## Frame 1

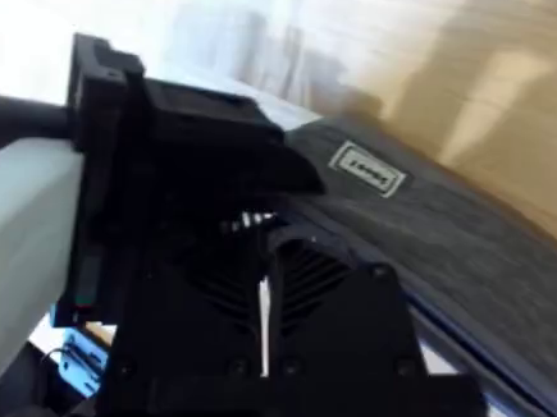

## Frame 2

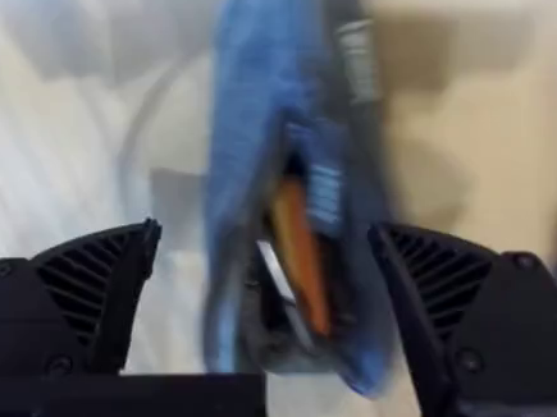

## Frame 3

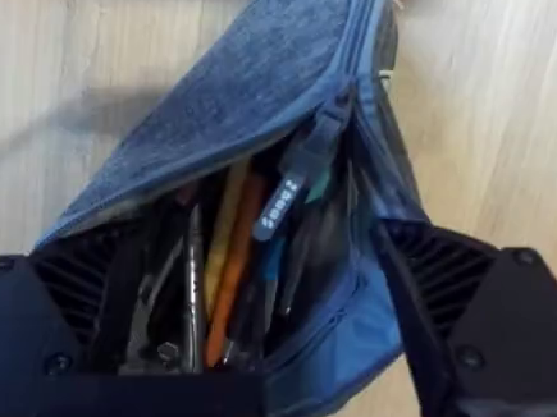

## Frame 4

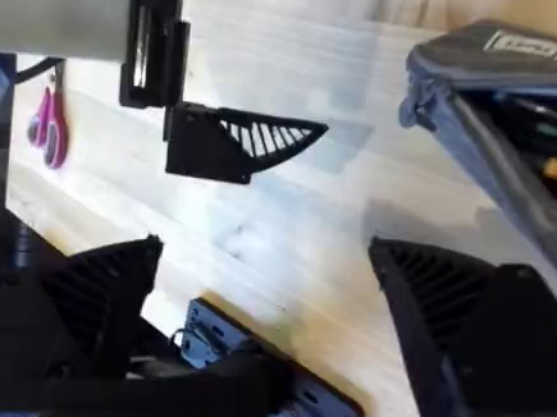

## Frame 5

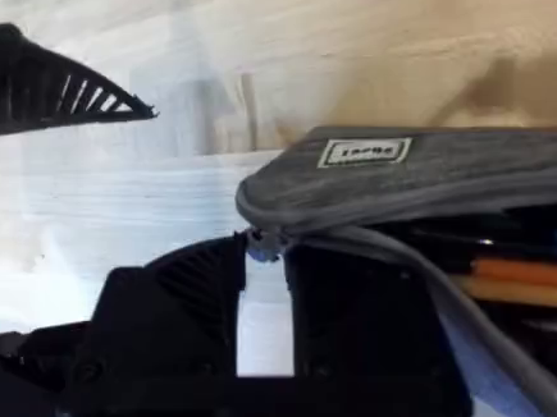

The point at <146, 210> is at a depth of 325 millimetres.
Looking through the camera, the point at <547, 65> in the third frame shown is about 278 millimetres away.
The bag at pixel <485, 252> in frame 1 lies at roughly 222 millimetres from the camera.
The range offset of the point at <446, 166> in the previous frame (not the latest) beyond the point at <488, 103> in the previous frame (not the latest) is 87 millimetres.
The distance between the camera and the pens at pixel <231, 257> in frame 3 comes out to 228 millimetres.
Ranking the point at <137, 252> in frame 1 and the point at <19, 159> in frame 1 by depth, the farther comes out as the point at <137, 252> in frame 1.
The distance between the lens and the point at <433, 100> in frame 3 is 271 millimetres.
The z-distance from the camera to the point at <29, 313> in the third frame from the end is 124 millimetres.
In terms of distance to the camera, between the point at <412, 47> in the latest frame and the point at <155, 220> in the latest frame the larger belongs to the point at <155, 220> in the latest frame.
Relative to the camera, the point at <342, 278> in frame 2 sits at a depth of 255 millimetres.
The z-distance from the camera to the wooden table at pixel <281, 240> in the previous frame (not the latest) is 415 millimetres.
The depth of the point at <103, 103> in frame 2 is 280 millimetres.
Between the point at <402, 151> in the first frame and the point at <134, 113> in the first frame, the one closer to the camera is the point at <134, 113> in the first frame.
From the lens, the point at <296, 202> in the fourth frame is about 401 millimetres away.
